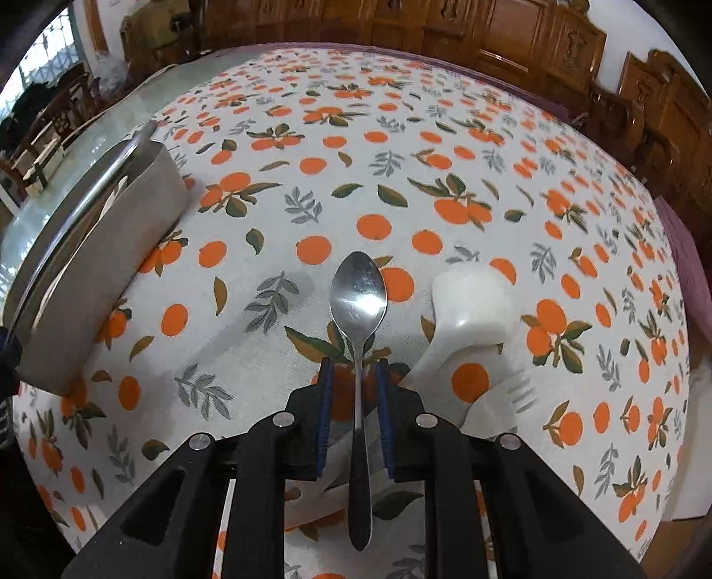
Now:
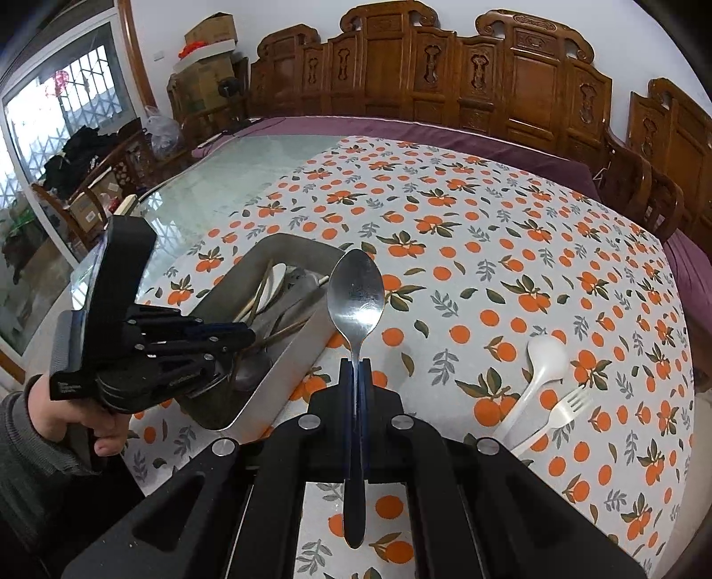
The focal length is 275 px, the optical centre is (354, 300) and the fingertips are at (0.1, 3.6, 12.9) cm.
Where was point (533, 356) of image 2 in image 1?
[440, 299]
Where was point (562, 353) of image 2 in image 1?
[505, 300]
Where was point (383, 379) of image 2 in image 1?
[183, 315]
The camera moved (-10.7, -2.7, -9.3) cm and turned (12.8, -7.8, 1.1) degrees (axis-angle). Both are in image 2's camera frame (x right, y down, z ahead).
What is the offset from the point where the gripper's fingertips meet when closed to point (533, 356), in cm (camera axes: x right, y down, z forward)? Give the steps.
Same point in image 1: (440, 299)
Lens distortion: too large to triangulate
Estimated depth ~ 21.2 cm
Right of the camera ~ 16.6 cm
Down from the camera ~ 5.2 cm
Offset = (right, down, depth) - fingertips = (16.6, 5.2, 21.2) - (0.1, 3.6, 12.9) = (16.5, 1.6, 8.3) cm
Between the fingers? no
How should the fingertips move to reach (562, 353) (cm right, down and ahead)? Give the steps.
Same point in image 1: (505, 300)
Lens distortion: too large to triangulate
Estimated depth ~ 20.3 cm
Right of the camera ~ 19.8 cm
Down from the camera ~ 5.1 cm
Offset = (right, down, depth) - fingertips = (19.8, 5.1, 20.3) - (0.1, 3.6, 12.9) = (19.7, 1.5, 7.4) cm
Between the fingers? no
